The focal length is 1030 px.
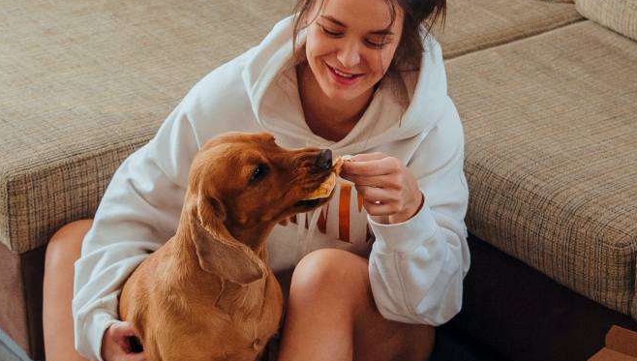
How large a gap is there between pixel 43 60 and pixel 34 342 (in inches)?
26.8

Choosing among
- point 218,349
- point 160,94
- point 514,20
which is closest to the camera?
point 218,349

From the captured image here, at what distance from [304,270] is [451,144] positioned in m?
0.35

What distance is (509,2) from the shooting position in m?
2.74

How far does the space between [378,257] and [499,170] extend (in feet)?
1.29

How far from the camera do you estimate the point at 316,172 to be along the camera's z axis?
1430 millimetres

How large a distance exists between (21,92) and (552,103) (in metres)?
1.13

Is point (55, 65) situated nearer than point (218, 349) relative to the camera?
No

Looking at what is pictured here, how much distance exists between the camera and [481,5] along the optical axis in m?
2.73

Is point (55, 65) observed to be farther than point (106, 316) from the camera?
Yes

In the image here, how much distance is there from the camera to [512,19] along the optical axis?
2639mm

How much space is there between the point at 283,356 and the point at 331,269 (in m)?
0.16

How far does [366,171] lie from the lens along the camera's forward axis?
1.53 m

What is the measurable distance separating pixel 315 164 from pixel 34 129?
82 cm

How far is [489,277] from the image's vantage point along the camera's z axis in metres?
2.04

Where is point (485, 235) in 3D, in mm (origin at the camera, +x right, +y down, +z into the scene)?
(319, 105, 1971)

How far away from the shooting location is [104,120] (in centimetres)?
208

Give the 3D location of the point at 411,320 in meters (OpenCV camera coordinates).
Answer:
(0.16, 0.24, 1.75)

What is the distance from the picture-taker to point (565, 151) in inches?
79.5

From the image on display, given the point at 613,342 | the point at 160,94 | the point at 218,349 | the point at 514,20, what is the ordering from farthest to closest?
the point at 514,20
the point at 160,94
the point at 613,342
the point at 218,349

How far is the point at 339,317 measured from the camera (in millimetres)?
1676

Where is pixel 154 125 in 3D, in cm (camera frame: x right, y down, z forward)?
(-33, -11, 208)
